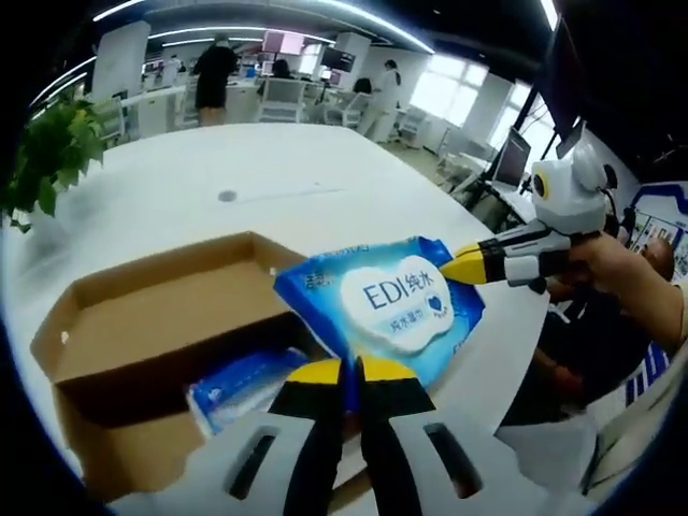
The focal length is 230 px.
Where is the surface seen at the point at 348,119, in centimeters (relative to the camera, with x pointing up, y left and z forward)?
(201.8, 5.7, 293.2)

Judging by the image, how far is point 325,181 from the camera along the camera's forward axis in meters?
0.54

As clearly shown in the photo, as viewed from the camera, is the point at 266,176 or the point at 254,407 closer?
the point at 254,407

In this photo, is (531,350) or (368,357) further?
(531,350)

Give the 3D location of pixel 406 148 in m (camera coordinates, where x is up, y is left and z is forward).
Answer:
(2.168, -1.094, 4.137)

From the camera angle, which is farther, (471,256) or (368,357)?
(471,256)

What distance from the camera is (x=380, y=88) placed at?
2.71 meters

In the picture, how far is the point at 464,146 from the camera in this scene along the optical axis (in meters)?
3.88

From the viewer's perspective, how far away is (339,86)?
298.3cm

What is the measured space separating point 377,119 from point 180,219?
3777 millimetres

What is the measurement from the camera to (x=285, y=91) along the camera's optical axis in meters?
1.93

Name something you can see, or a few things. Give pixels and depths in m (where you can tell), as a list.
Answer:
- white desk (269, 172): 0.502 m
- blue wipes pack (392, 302): 0.149 m
- open shoe box (161, 323)

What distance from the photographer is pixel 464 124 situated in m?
3.81

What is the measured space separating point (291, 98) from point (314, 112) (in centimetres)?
95.9

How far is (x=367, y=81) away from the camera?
8.467 feet

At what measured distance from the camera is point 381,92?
2.77 metres

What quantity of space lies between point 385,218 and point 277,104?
2386 millimetres

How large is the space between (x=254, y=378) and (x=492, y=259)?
8.98 inches
